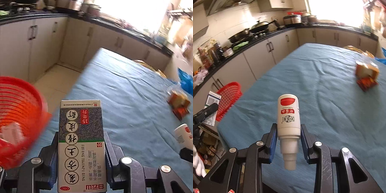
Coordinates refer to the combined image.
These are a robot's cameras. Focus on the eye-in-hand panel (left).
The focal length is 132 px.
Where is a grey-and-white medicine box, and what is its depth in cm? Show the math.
Position in the image: (82, 145)
Edge pixels: (57, 147), (104, 147)
Apparent span = 104 - 57 = 47 px
Real span ≈ 3.6 cm
Depth = focal length × real span / apparent span = 132 × 3.6 / 47 = 10.1 cm
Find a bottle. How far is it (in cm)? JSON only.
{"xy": [184, 136], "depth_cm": 15.9}
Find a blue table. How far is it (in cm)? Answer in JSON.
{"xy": [125, 104], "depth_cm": 32.7}
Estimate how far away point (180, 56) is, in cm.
112.2
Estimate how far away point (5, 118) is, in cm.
30.4
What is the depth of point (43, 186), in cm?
6.6
